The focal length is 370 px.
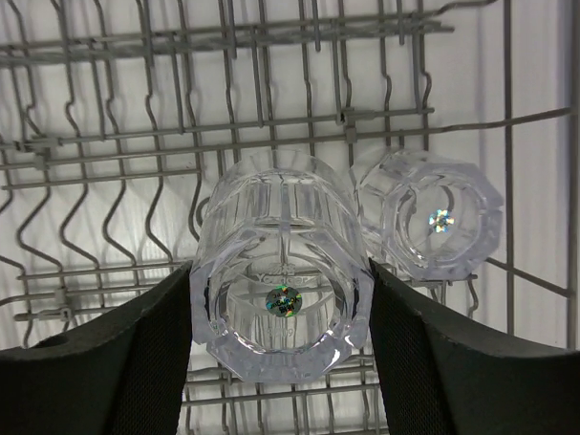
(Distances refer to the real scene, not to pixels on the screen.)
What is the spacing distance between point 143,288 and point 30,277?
89mm

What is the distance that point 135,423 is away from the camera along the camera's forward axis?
0.269 ft

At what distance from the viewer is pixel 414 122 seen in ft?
0.924

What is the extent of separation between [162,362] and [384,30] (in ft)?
0.874

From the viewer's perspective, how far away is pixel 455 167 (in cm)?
19.3

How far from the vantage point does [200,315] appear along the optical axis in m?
0.126

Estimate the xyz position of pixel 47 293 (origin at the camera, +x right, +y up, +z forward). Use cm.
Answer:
(-19.1, -6.0, 28.8)

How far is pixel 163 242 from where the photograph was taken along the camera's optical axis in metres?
0.288

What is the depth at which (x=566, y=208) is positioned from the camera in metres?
0.297

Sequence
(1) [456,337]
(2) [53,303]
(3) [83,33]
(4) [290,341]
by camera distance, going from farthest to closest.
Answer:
1. (2) [53,303]
2. (3) [83,33]
3. (4) [290,341]
4. (1) [456,337]

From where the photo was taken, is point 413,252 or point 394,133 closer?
point 413,252

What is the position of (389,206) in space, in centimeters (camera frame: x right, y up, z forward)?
(5.2, 0.6, 19.7)

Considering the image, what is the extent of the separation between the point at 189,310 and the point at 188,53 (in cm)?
21.4

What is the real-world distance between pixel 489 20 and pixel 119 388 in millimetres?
323

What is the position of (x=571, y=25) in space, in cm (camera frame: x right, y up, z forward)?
(21.1, 14.3, 27.9)

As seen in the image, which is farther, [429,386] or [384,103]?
[384,103]

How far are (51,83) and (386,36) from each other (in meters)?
0.249

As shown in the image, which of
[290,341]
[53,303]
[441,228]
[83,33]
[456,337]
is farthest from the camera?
[53,303]

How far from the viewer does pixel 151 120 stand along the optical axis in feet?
0.901

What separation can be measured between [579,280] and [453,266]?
202 mm

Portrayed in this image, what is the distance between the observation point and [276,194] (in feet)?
0.463

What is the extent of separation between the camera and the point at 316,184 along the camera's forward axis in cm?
15.3

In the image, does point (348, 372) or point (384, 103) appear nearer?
point (384, 103)
